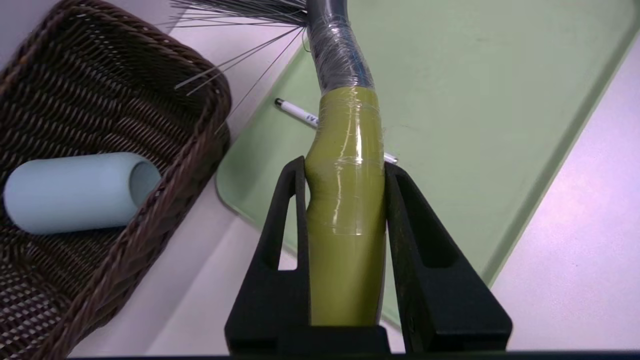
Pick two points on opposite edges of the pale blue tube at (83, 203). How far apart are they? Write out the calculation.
Actual size ≈ 6.7 cm
Endpoints: (78, 156), (86, 230)
Size in pixels = sqrt((86 - 78)^2 + (230 - 156)^2) = 74 px
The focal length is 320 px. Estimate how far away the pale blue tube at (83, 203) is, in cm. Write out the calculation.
Depth = focal length * actual size / size in pixels = 320 * 6.7 / 74 = 29.0 cm
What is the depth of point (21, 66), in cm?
27.2
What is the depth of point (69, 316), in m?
0.222
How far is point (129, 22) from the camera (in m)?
0.265
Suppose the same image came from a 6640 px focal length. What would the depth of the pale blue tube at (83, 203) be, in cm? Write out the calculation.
Depth = focal length * actual size / size in pixels = 6640 * 6.7 / 74 = 601.2 cm
